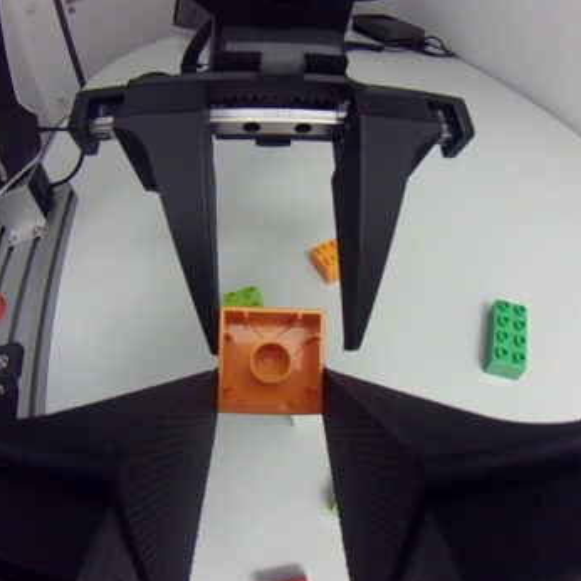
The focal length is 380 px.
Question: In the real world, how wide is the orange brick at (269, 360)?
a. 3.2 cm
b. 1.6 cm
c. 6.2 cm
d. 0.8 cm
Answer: a

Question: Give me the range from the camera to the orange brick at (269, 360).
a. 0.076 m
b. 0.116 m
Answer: b

